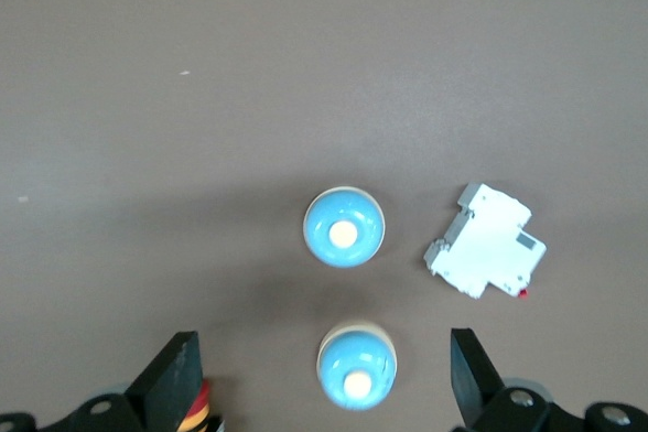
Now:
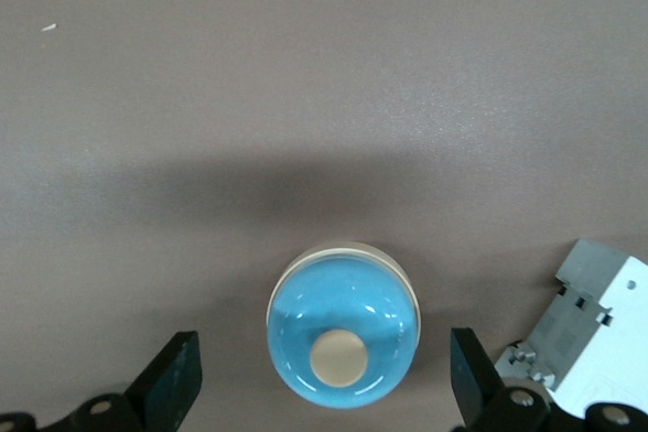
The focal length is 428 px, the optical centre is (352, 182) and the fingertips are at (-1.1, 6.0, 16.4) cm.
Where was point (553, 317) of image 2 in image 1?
[455, 223]
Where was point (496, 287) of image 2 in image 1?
[426, 209]
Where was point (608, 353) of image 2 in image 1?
[473, 231]
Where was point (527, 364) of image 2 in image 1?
[439, 246]
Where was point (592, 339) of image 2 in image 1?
[465, 225]
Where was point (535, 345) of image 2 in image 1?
[445, 238]
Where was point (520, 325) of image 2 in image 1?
[439, 229]
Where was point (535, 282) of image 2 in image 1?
[446, 205]
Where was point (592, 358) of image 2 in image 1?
[466, 234]
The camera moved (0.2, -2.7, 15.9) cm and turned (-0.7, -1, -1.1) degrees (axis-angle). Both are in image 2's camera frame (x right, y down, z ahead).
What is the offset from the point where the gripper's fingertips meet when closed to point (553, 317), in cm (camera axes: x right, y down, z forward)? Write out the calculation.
In image 1: (455, 223)
Lens distortion: small
With the camera's turn undone = (455, 223) rotated by (0.7, 1, 1.1) degrees = (462, 220)
Shift in y = 220 - 317 = -97 px
Pixels from centre = 220 - 182 = 38 px
Depth = (focal length * move down - pixels from centre * move ahead) / shift = (428 * (-2.7) - 38 * 15.9) / (-97) = (-1155.6 - 604.2) / (-97) = -1759.8 / (-97) = 18.1 cm
Right of the camera = (x - centre x) * depth / focal length = (553 - 352) * 18.1 / 428 = 8.5 cm
Down from the camera = (y - centre y) * depth / focal length = (317 - 182) * 18.1 / 428 = 5.7 cm
Offset = (right, down, depth) - fingertips = (8.5, 5.7, 18.1) - (-1.1, 6.0, 16.4) = (9.6, -0.3, 1.7) cm
Between the fingers? no
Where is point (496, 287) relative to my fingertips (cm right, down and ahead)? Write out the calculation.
In image 1: (426, 209)
Lens distortion: small
With the camera's turn undone = (426, 209) rotated by (0.7, 1, 1.1) degrees = (433, 205)
Shift in y = 205 - 287 = -82 px
Pixels from centre = 205 - 182 = 23 px
Depth = (focal length * move down - pixels from centre * move ahead) / shift = (428 * (-2.7) - 23 * 15.9) / (-82) = (-1155.6 - 365.7) / (-82) = -1521.3 / (-82) = 18.6 cm
Right of the camera = (x - centre x) * depth / focal length = (496 - 352) * 18.6 / 428 = 6.3 cm
Down from the camera = (y - centre y) * depth / focal length = (287 - 182) * 18.6 / 428 = 4.6 cm
Offset = (right, down, depth) - fingertips = (6.3, 4.6, 18.6) - (-1.1, 6.0, 16.4) = (7.4, -1.4, 2.2) cm
Between the fingers? no
